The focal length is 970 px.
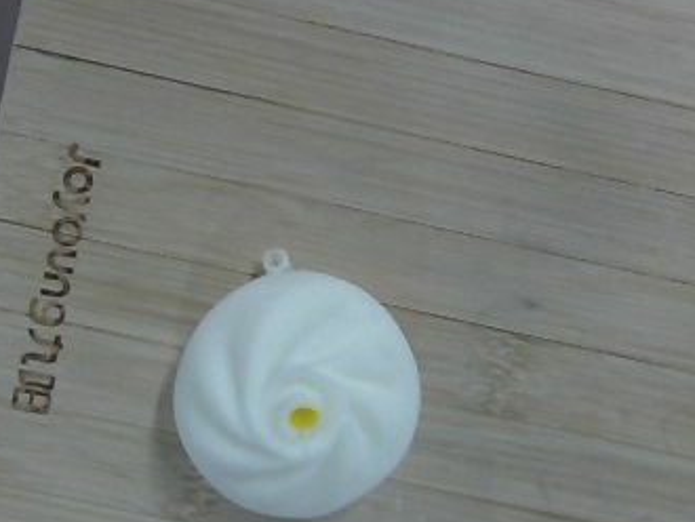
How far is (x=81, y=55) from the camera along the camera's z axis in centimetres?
24.6

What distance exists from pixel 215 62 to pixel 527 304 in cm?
10.4

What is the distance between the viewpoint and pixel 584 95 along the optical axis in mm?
258

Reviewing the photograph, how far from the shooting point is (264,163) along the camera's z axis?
252mm

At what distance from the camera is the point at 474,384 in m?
0.262

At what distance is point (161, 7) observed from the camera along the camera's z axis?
0.247 m

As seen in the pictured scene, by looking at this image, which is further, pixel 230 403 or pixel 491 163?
pixel 491 163

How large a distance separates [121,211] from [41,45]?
48 millimetres

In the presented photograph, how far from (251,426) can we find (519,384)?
0.258 feet

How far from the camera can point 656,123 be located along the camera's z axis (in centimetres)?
26.0

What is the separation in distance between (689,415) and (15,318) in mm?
179

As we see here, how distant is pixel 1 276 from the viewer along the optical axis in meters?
0.249

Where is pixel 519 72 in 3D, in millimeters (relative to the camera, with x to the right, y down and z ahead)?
(45, -50, 256)

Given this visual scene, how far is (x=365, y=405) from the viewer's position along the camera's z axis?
226 mm

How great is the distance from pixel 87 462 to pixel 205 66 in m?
0.108

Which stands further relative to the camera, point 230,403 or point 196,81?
point 196,81

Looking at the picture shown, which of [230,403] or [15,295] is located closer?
[230,403]

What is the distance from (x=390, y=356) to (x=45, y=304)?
91mm

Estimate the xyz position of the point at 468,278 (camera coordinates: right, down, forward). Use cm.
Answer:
(3.2, 0.5, 25.9)

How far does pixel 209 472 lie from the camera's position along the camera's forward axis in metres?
0.233

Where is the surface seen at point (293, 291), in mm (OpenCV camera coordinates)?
(-13, 7, 233)
